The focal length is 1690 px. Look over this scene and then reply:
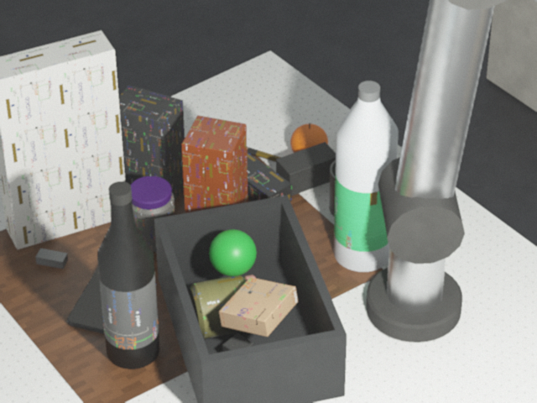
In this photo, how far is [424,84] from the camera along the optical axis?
217.1 centimetres

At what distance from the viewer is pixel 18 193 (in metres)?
2.50

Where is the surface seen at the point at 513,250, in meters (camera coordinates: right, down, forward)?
(0.372, 0.075, 2.564)

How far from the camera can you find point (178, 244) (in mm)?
2467

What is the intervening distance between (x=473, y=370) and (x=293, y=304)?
27.4cm

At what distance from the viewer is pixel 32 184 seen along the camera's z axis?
250.5cm

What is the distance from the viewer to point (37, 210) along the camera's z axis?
2.54 meters

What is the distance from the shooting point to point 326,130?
2.79 m

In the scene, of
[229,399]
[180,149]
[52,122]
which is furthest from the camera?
[180,149]

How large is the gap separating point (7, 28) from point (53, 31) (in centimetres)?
11.4

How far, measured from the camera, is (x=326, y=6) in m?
4.15

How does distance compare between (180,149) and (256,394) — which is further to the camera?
(180,149)

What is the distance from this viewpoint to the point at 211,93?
2.87 metres

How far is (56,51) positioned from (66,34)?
1.67 metres

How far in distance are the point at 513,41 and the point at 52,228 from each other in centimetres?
154.4

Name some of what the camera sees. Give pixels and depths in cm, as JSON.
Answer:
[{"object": "pencil", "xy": [262, 154], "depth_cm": 272.9}]

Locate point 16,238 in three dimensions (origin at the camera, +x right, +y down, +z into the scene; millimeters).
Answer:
(-382, 57, 2556)

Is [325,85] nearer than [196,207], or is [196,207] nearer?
[196,207]
